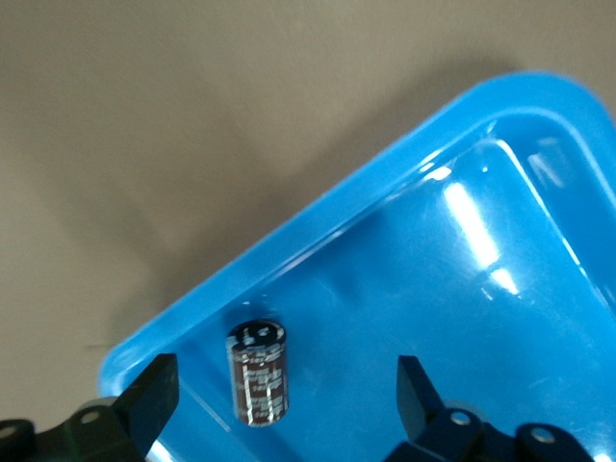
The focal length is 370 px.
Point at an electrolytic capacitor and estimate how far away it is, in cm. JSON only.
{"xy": [257, 373], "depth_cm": 18.1}
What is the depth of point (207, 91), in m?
0.17
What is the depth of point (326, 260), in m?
0.19
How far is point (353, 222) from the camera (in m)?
0.18
